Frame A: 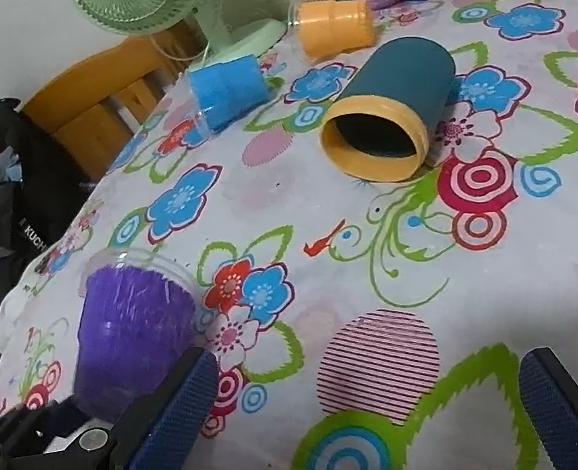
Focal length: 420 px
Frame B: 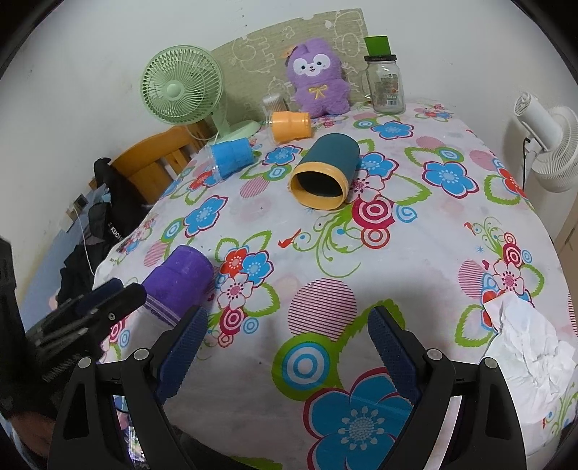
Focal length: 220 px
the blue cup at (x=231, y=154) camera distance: 36.7 cm.
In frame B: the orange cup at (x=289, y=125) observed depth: 37.7 cm.
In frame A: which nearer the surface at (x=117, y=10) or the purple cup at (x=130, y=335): The purple cup at (x=130, y=335).
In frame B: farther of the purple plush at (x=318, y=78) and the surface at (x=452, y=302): The purple plush at (x=318, y=78).
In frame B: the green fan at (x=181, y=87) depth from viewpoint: 35.5 cm.
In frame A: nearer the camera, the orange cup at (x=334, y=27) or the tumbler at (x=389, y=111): The tumbler.
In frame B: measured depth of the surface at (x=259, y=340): 17.9 cm.
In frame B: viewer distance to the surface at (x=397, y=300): 16.1 cm.
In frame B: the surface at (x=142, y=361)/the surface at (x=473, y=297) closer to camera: The surface at (x=142, y=361).
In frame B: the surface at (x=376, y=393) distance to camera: 12.2 cm.
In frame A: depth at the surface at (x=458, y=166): 23.6 cm.
